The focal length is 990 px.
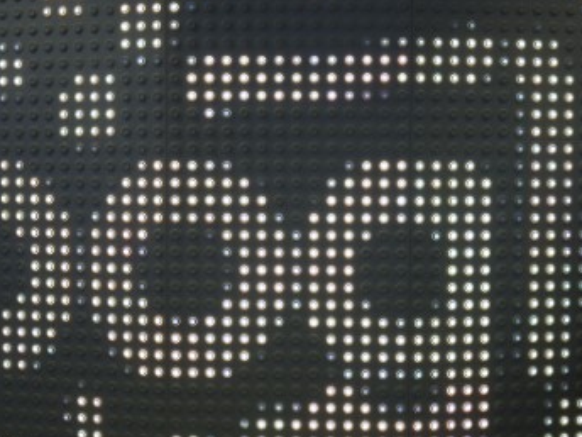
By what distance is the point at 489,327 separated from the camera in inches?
133

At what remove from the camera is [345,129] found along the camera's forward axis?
3.33 metres

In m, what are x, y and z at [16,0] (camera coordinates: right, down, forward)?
(-0.96, -0.76, 3.54)

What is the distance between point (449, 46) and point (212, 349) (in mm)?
1297

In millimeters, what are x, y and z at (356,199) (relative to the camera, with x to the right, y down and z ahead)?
(219, -64, 3330)

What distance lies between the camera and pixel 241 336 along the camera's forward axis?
3.35m

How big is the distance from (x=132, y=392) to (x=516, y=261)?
1.40 meters

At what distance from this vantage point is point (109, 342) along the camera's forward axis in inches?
136

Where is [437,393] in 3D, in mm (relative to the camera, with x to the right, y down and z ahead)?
(500, 598, 3357)

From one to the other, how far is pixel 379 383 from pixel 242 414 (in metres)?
0.48

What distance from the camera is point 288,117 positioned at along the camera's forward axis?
335cm

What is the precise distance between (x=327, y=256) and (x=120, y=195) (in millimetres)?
737

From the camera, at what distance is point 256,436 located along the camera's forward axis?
11.0 ft

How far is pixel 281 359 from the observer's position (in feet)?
11.0

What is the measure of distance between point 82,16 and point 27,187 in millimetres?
621

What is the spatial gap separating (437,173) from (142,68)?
106cm

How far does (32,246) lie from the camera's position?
3.53 meters

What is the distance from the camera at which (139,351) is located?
3.42 meters
